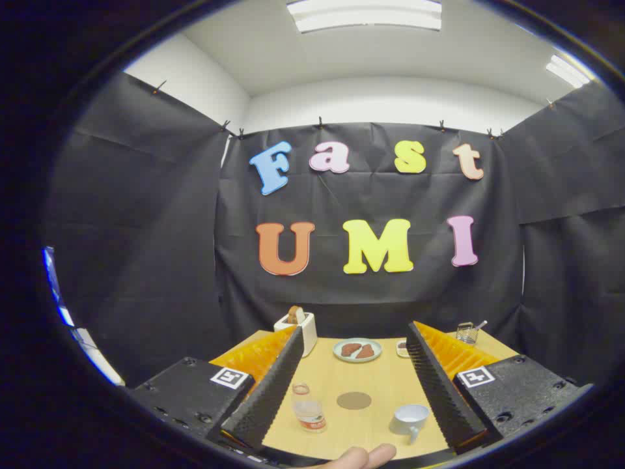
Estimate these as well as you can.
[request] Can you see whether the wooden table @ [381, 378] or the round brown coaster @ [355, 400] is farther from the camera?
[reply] the wooden table
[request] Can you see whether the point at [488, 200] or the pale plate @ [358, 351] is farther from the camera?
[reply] the point at [488, 200]
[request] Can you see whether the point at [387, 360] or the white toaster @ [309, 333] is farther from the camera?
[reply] the white toaster @ [309, 333]
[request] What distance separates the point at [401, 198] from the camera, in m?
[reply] around 1.03 metres
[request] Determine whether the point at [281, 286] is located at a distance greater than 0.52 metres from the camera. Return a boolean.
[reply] true
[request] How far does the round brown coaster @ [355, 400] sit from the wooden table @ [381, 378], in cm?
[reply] around 14 centimetres
